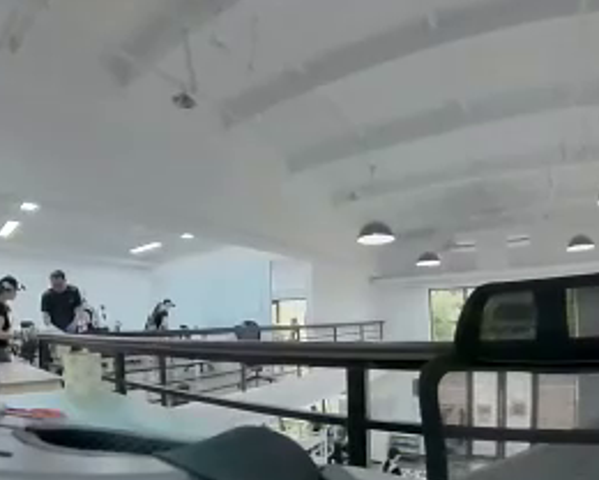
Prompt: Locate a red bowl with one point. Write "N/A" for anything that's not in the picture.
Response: N/A

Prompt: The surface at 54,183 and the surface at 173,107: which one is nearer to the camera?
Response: surface at 173,107

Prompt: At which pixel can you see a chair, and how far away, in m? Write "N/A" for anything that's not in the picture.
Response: 560,372, 0.5 m

